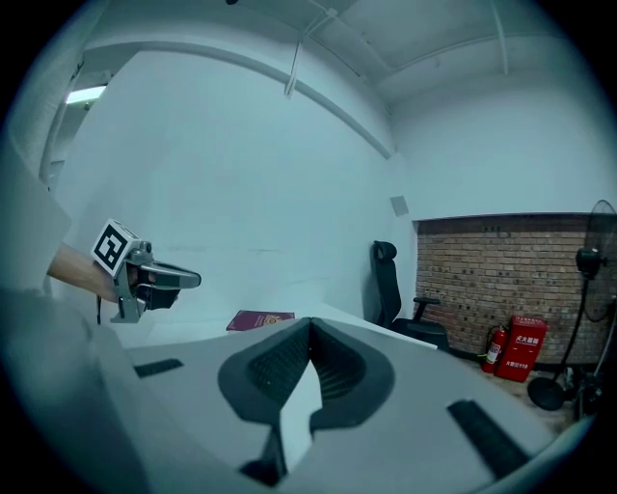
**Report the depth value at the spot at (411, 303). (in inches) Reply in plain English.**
The depth is 58.0 inches.

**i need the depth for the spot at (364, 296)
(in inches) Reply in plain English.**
Roughly 44.2 inches.

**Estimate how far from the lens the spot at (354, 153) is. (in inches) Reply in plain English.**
Roughly 41.9 inches.

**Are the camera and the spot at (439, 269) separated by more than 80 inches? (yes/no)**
No.

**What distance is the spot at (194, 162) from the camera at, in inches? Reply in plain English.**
That's 17.8 inches.

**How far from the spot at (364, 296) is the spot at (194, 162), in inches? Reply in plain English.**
Best guess: 53.8 inches.

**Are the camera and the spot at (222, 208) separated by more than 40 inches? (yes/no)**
No.

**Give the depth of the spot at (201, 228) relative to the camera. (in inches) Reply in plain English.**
It's 19.3 inches away.

